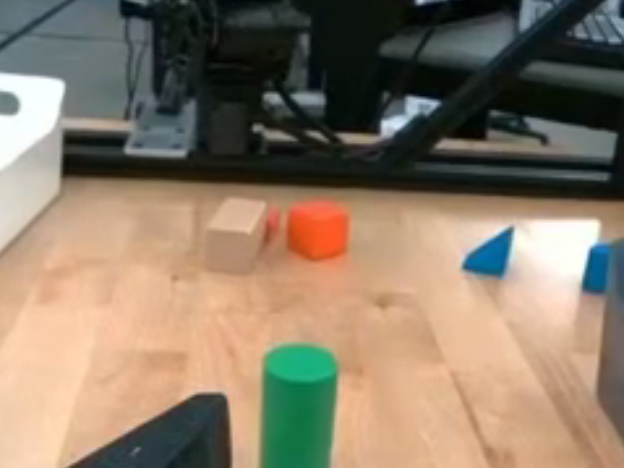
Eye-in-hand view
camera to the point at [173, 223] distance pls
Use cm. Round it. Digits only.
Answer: 62
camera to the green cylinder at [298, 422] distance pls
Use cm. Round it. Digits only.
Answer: 32
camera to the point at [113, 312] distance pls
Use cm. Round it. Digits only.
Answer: 49
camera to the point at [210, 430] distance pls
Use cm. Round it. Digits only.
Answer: 10
